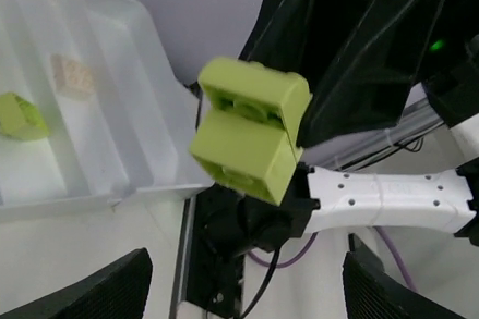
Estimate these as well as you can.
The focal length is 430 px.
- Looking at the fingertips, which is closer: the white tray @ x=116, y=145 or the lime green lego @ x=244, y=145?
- The lime green lego
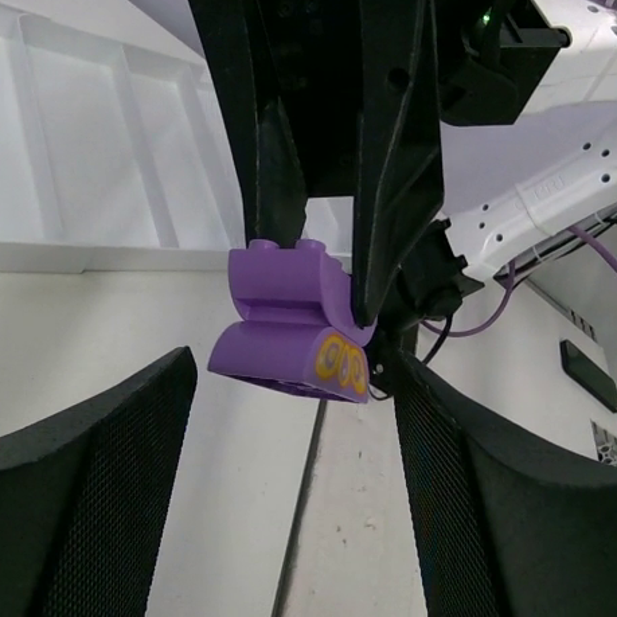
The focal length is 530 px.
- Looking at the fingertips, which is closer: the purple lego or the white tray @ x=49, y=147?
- The purple lego
